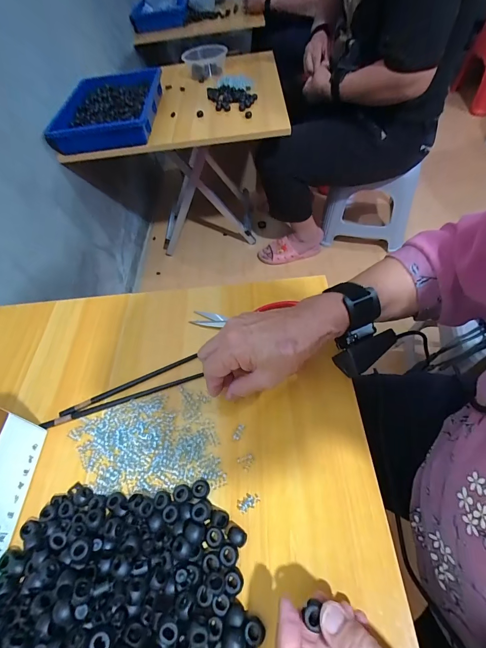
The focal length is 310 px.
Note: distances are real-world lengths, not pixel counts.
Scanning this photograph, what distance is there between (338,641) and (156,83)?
3.854 feet

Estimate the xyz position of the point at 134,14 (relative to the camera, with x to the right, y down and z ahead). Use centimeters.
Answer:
(-49.6, -141.8, 141.0)

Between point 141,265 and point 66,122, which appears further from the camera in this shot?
point 141,265

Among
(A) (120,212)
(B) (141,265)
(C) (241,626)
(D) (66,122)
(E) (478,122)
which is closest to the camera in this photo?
(C) (241,626)

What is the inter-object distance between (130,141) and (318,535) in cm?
87.5

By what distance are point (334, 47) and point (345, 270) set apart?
65.0 centimetres

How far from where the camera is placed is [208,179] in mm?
1207

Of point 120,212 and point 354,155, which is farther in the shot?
point 120,212

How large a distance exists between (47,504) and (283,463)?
9.61 inches

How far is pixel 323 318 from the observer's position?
30.5cm

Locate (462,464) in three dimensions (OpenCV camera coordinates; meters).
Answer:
(0.193, 0.123, 0.271)

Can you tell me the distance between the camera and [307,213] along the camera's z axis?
1045 mm

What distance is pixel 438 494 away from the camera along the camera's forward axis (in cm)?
30.8

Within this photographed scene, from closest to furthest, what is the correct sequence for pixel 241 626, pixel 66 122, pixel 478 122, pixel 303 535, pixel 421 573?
pixel 241 626, pixel 303 535, pixel 421 573, pixel 66 122, pixel 478 122

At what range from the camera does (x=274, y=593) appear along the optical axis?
261mm

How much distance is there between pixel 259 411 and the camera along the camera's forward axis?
1.124 feet

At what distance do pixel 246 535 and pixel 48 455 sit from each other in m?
0.237

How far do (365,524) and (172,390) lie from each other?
0.242 m

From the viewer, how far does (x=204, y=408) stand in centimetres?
35.9

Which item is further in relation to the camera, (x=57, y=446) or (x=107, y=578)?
(x=57, y=446)

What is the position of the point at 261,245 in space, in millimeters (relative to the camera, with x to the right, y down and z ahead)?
(74, -323, 1264)

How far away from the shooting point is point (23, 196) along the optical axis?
0.688 m

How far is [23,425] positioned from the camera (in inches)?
13.39
